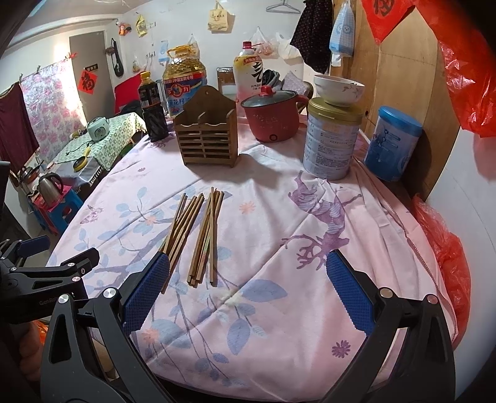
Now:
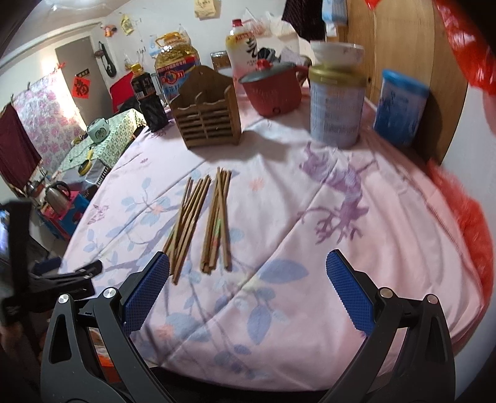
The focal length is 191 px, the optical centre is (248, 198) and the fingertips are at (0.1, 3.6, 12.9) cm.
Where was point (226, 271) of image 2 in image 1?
[211, 285]
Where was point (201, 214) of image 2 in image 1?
[192, 230]
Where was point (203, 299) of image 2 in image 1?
[188, 309]
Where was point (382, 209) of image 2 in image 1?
[363, 240]
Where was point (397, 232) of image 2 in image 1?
[375, 263]
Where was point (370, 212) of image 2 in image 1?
[351, 243]
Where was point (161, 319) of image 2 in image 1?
[147, 323]
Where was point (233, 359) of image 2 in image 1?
[212, 367]
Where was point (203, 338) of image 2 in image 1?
[185, 345]
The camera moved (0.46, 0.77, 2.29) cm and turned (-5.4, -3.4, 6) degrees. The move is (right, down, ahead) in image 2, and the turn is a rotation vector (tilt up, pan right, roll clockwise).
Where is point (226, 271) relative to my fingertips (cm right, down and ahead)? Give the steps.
Match in image 1: (211, 285)
Lens distortion: small
Corrected for the turn = (211, 285) rotated by (5.4, 3.4, -6) degrees = (232, 266)
Shift in x = 232 − 226 = 6 px, too small to triangulate
Depth by eye ≈ 25.0 cm
Right of the camera ≈ -3.1 cm
Down from the camera ≈ 10.1 cm
From the fingertips = (right, down, depth) − fingertips = (-3.1, 10.1, 25.0) − (0.1, 3.6, 12.9) = (-3.2, 6.5, 12.1) cm
Between the fingers? no
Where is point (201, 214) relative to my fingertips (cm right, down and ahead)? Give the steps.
Match in image 1: (192, 230)
Lens distortion: small
Corrected for the turn = (192, 230) rotated by (5.4, 3.4, -6) degrees = (207, 216)
Shift in x = 207 − 201 = 6 px, too small to triangulate
Depth by eye ≈ 32.5 cm
Right of the camera ≈ -8.3 cm
Down from the camera ≈ 2.9 cm
From the fingertips = (right, down, depth) − fingertips = (-8.3, 2.9, 32.5) − (0.1, 3.6, 12.9) = (-8.4, -0.7, 19.6) cm
Between the fingers? no
